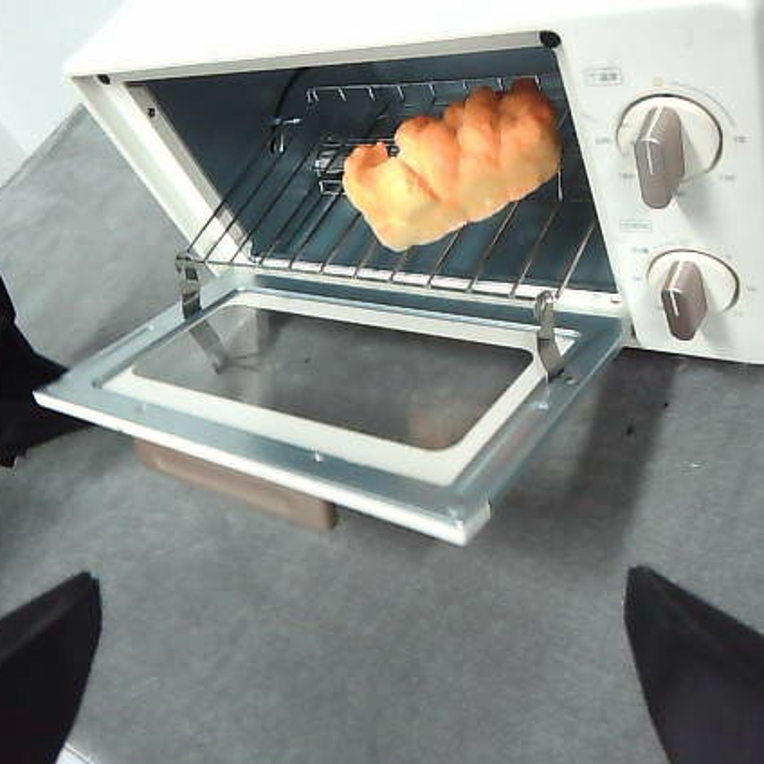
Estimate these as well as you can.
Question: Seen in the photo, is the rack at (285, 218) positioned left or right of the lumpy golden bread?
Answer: Left

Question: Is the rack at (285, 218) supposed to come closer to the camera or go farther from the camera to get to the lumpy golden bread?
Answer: Closer

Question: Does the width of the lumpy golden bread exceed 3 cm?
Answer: Yes

